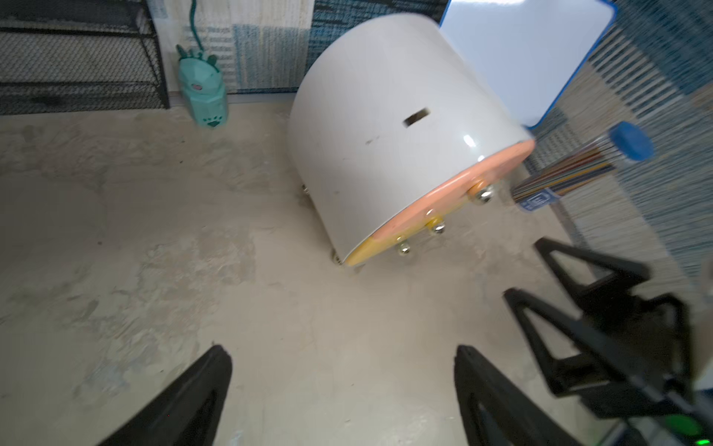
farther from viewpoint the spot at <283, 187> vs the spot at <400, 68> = the spot at <283, 187>
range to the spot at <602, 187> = 56.5 cm
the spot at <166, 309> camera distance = 30.2 cm
